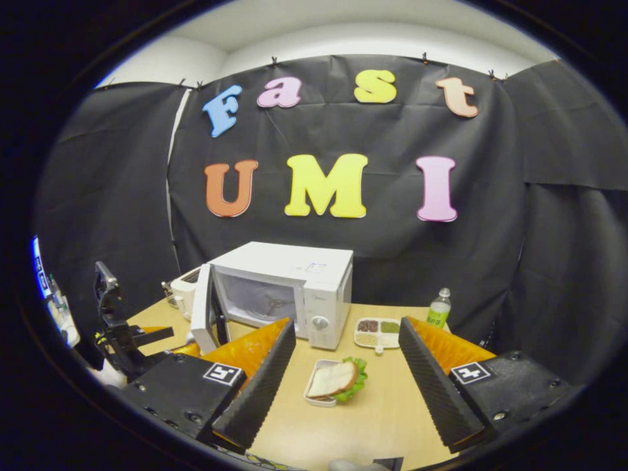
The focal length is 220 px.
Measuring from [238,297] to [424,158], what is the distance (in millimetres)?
916

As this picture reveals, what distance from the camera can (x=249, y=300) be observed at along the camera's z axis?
657 millimetres

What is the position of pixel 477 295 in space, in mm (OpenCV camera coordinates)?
(718, 303, 682)

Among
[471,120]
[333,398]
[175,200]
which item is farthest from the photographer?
[175,200]

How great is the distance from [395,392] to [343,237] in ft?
2.24

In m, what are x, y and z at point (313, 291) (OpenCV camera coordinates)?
(-0.004, 0.142, 0.454)

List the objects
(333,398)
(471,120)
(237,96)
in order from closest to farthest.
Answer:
(333,398), (471,120), (237,96)

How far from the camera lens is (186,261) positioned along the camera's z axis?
3.488 feet

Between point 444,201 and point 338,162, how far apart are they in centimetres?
47.6

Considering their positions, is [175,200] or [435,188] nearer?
[435,188]

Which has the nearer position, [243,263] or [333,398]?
[333,398]

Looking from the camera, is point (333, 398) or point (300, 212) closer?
point (333, 398)

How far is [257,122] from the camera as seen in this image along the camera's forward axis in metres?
0.84

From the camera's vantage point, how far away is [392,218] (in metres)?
0.79

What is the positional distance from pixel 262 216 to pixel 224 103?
76.6 cm

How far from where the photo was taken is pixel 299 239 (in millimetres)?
931

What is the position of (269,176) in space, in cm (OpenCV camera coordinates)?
(-20.4, -29.8, 90.1)

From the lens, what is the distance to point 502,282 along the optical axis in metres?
0.62

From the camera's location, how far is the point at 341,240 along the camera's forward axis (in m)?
0.88

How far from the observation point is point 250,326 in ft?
2.05

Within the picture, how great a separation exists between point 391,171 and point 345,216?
0.29m

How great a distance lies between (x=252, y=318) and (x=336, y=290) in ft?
1.13

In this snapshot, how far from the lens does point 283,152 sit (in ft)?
2.90
